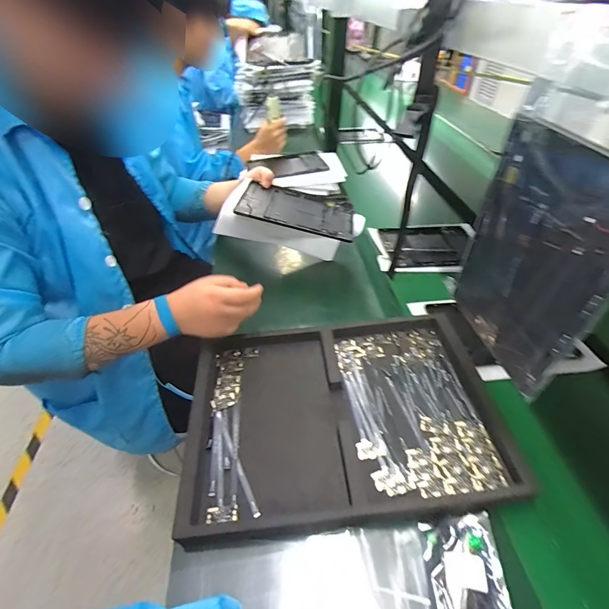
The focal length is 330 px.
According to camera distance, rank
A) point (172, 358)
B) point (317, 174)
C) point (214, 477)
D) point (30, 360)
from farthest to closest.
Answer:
point (317, 174)
point (172, 358)
point (30, 360)
point (214, 477)

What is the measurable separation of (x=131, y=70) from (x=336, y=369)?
0.793 meters

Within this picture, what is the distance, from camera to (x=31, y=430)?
118.0cm

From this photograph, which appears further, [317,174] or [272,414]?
[317,174]

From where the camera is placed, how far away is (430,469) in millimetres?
432

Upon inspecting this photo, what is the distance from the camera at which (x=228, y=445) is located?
46.4 centimetres

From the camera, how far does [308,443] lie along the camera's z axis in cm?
46.0

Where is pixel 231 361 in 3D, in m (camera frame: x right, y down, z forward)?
(-0.125, 0.097, 0.569)

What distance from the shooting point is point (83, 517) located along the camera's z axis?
99.7 centimetres

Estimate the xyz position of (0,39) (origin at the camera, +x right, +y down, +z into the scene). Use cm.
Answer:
(-38.5, -33.6, 42.3)

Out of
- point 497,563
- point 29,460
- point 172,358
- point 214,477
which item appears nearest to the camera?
point 497,563

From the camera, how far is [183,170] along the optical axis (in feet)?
3.127

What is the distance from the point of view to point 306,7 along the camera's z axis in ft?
4.356

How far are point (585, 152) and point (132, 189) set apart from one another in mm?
680

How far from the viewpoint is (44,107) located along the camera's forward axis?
19.66 inches

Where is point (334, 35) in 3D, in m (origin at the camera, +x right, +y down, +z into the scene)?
(0.082, -0.742, 0.921)

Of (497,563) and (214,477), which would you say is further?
(214,477)

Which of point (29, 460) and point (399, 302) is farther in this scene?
point (29, 460)

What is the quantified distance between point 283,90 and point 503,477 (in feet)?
4.554

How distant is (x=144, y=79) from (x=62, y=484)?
1154 millimetres

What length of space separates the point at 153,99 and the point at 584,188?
0.908m

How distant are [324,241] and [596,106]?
0.593 metres

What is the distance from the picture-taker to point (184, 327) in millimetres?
540
